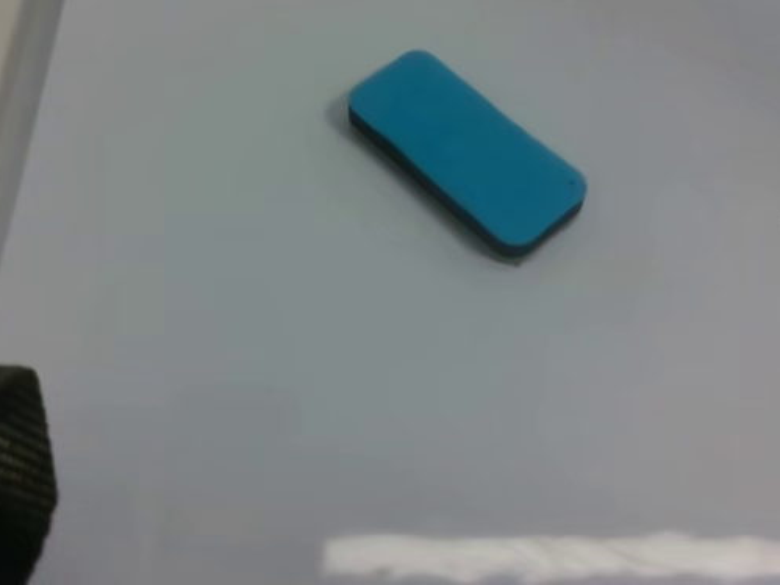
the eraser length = 10.5 centimetres
